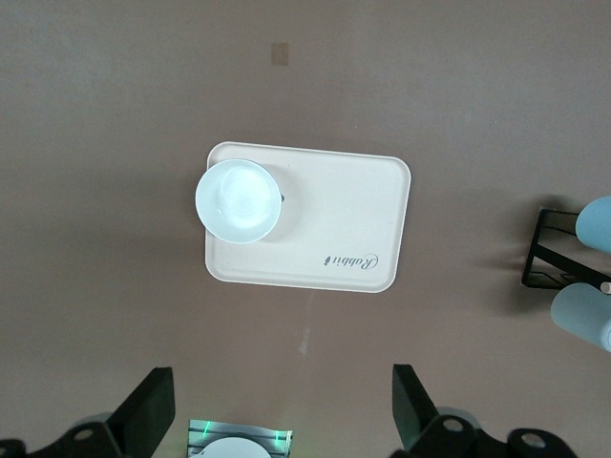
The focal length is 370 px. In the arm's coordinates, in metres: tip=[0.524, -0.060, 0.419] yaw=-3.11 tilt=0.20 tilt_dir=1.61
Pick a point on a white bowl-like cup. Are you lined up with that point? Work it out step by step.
White bowl-like cup: pixel (239, 197)
Spot straight below the gripper: (300, 196)
Gap right in the image ≈ -0.092 m
Gap up in the image ≈ 0.004 m
Image right, in the arm's axes = (cos(yaw), sin(yaw)) = (cos(-3.11), sin(-3.11)) = (-1.000, -0.032)
Image up, in the arm's axes = (-sin(yaw), cos(yaw)) = (0.032, -1.000)
Move = gap right × image right + gap up × image up = -0.092 × (-1.000, -0.032) + 0.004 × (0.032, -1.000) = (0.092, -0.001) m
Target = tip + move = (0.524, -0.060) + (0.092, -0.001) = (0.616, -0.061) m
Distance to move = √(0.092² + (-0.001)²) = 0.092 m
Lined up (within 0.02 m)? 0.092 ≥ 0.02, so no
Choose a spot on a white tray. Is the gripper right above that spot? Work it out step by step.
White tray: pixel (334, 239)
Spot straight below the gripper: (300, 196)
Gap right in the image ≈ 0.052 m
Gap up in the image ≈ -0.070 m
Image right, in the arm's axes = (cos(yaw), sin(yaw)) = (cos(-3.11), sin(-3.11)) = (-1.000, -0.032)
Image up, in the arm's axes = (-sin(yaw), cos(yaw)) = (0.032, -1.000)
Move = gap right × image right + gap up × image up = 0.052 × (-1.000, -0.032) + (-0.070) × (0.032, -1.000) = (-0.054, 0.068) m
Target = tip + move = (0.524, -0.060) + (-0.054, 0.068) = (0.470, 0.008) m
Distance to move = √((-0.054)² + 0.068²) = 0.087 m
Lined up (within 0.02 m)? 0.087 ≥ 0.02, so no
